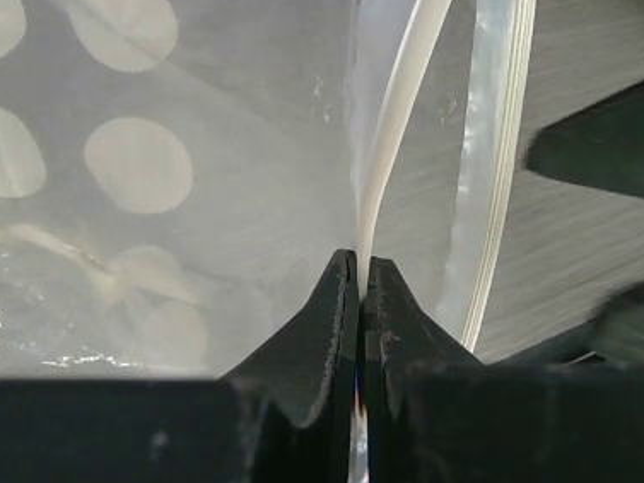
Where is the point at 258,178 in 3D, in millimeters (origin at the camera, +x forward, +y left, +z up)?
(314, 29, 30)

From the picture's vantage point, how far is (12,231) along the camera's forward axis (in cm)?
28.0

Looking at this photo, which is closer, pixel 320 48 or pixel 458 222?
pixel 320 48

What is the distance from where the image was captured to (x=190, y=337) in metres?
0.319

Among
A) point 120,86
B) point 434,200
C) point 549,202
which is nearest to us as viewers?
point 120,86

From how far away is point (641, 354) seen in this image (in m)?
0.129

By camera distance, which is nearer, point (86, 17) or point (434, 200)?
point (86, 17)

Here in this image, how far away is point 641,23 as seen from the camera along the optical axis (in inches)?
15.13

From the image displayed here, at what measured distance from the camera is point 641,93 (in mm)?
172

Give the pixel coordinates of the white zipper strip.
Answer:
(422,65)

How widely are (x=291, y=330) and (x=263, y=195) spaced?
0.714 feet

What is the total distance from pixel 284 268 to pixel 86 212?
0.305 feet

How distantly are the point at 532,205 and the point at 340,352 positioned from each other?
1.065 feet

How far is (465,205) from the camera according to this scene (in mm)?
368

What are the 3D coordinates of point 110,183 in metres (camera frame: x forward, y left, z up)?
(0.289, 0.089, 0.025)

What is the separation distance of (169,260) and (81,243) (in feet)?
0.124

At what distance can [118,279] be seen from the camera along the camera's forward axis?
30.2cm

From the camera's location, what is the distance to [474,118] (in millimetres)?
351
